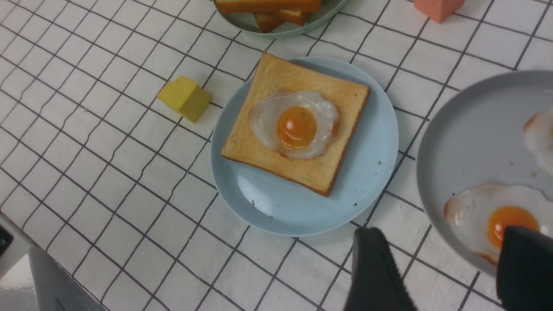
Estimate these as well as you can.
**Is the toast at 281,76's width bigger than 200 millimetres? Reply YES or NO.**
NO.

